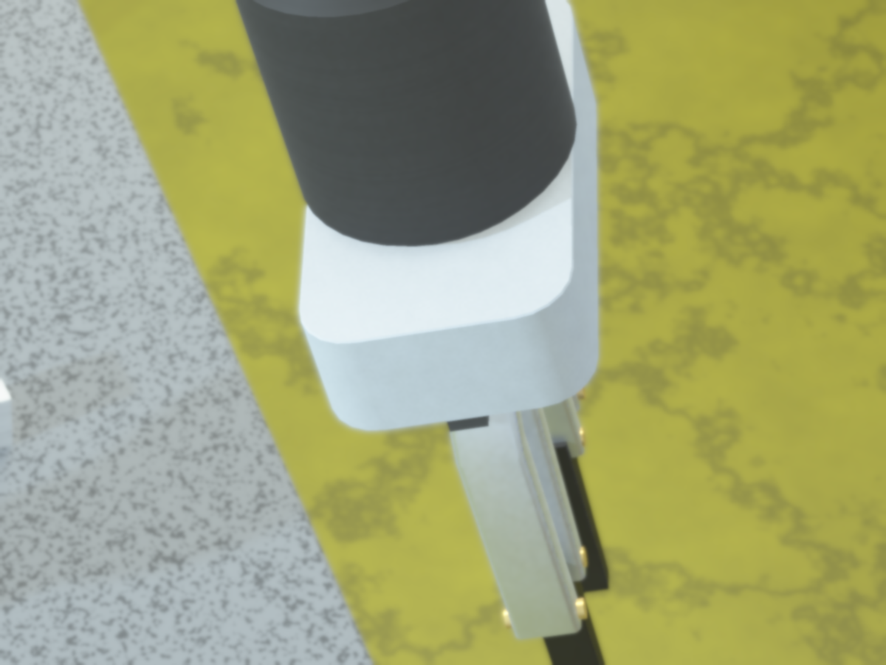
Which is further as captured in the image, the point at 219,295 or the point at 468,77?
the point at 219,295

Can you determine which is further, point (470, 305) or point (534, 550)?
point (534, 550)

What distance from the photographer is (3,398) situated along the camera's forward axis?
131.1cm

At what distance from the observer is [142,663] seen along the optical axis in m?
1.258

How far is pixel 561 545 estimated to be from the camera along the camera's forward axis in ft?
2.714

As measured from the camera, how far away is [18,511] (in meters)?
1.304

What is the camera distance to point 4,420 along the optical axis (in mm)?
1317

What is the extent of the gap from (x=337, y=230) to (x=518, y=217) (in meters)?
0.037

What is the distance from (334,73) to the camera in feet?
2.383

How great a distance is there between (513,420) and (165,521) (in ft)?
1.766

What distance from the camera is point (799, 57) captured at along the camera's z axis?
2.673 meters

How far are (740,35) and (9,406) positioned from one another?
1.440 m

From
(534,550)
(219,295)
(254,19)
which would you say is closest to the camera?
(254,19)

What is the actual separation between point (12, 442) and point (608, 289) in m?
1.194

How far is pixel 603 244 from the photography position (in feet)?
8.271

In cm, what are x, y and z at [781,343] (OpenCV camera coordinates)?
(22.0, 0.7, 246.1)

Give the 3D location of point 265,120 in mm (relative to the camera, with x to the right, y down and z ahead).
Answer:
(-122, -145, 2594)

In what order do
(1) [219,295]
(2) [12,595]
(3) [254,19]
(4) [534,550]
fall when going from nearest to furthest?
(3) [254,19]
(4) [534,550]
(2) [12,595]
(1) [219,295]

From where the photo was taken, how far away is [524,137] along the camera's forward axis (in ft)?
2.453

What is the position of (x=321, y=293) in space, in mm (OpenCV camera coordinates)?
(-24, -8, 757)
